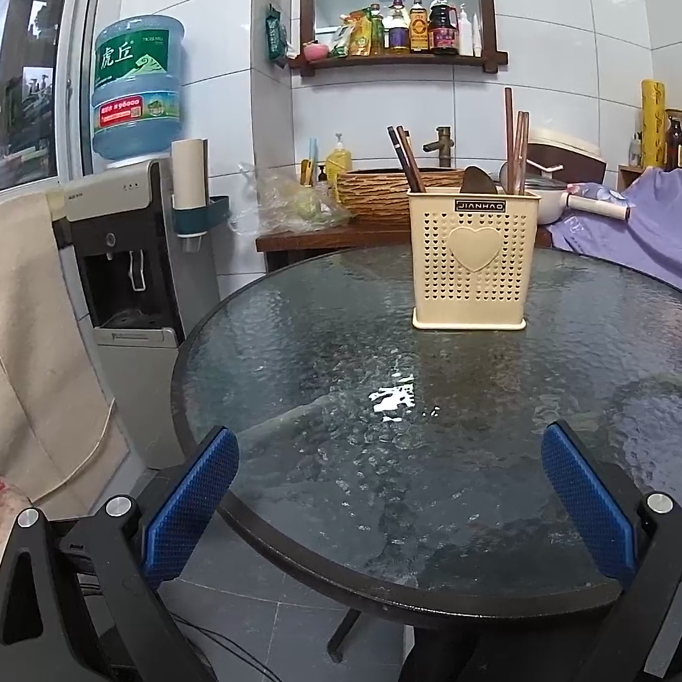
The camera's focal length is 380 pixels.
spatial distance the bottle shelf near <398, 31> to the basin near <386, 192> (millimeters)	650
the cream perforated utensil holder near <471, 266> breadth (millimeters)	130
